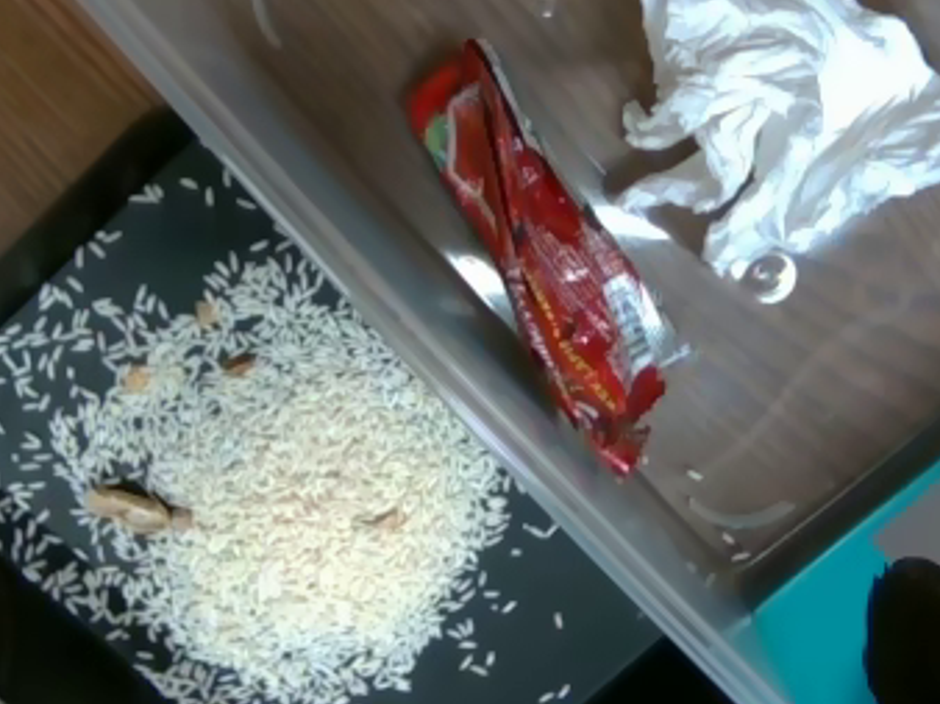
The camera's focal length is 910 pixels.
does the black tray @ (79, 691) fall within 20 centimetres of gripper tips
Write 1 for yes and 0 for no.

0

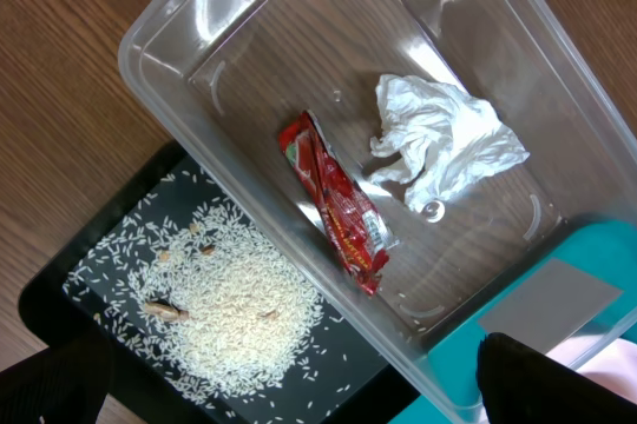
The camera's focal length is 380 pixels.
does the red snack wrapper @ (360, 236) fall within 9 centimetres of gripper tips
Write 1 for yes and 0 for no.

0

